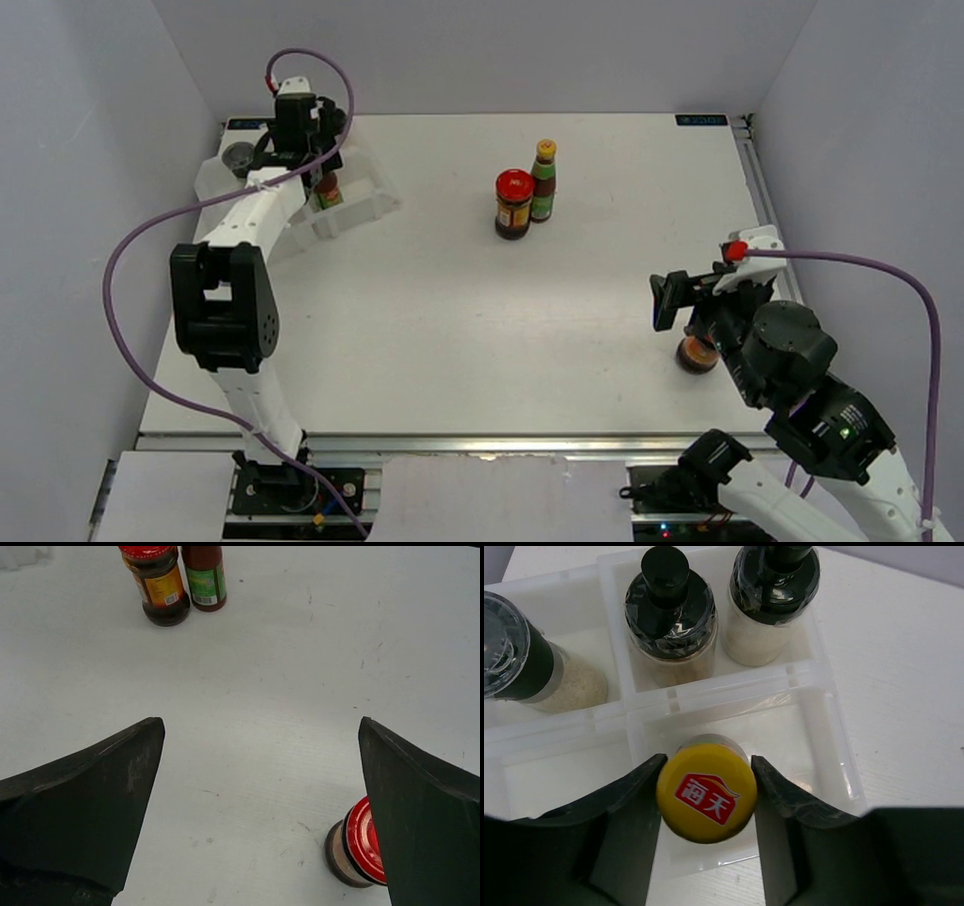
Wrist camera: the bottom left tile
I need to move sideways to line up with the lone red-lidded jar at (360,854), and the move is 0.07 m to the right.
